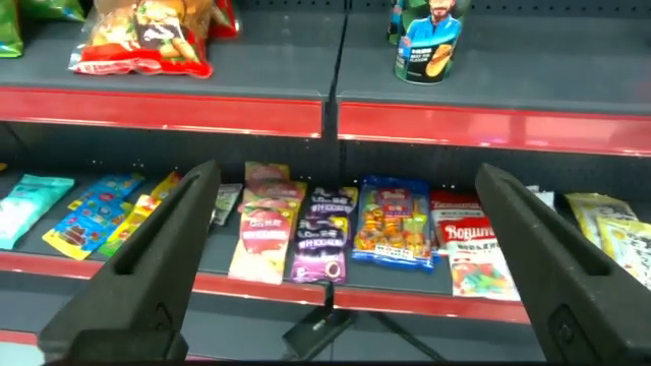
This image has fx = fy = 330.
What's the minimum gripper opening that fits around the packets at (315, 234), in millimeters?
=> 119 millimeters.
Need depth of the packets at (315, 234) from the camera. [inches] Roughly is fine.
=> 28 inches.
